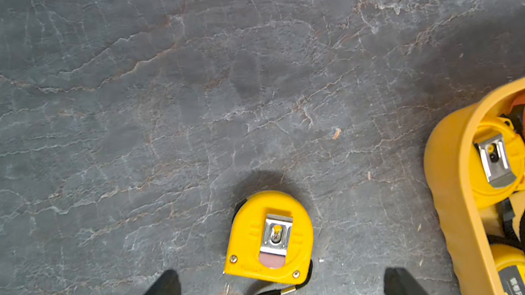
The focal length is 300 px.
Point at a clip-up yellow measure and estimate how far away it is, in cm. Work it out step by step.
Location: (271, 243)
Edges: (231, 229), (312, 243)
Size in the image = sqrt((312 - 231)**2 + (243 - 229)**2) = 82 px
True size ~ 5.6 cm
Depth = focal length * true size / size in the image = 300 * 5.6 / 82 = 20.5 cm
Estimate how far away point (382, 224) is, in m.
0.232
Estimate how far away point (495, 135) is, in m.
0.207
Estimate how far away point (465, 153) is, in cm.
17.3
